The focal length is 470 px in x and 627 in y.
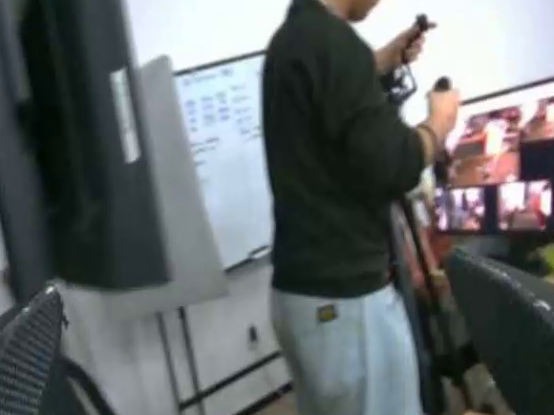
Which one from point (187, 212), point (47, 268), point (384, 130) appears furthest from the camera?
point (187, 212)

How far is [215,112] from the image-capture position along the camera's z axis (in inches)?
99.09

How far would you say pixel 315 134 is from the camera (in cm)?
111.0

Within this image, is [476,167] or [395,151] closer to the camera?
[395,151]

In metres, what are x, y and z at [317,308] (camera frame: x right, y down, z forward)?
(0.097, 0.192, 1.191)

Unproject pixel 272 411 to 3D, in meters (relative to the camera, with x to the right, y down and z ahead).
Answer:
(-0.034, 0.945, 2.843)

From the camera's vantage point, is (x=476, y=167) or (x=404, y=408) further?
(x=476, y=167)

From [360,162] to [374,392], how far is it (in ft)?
1.45

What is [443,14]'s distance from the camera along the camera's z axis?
3.43 meters

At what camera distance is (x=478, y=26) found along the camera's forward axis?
3.55m

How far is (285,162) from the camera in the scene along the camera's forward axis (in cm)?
117.6

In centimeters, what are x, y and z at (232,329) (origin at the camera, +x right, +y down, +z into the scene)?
(-27.7, 55.8, 279.7)

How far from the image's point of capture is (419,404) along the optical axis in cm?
124.5

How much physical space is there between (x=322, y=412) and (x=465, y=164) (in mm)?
878

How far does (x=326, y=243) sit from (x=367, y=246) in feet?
0.33

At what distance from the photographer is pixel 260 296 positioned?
9.441 ft

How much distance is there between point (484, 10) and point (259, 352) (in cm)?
242.4

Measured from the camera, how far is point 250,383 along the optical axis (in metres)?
2.83

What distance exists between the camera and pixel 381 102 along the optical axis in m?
1.06

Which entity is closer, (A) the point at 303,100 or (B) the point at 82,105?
(B) the point at 82,105

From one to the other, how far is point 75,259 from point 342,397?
2.616 feet

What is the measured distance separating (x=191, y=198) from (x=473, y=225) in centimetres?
97.5

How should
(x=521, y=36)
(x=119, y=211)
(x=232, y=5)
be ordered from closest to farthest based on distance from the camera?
(x=119, y=211), (x=232, y=5), (x=521, y=36)
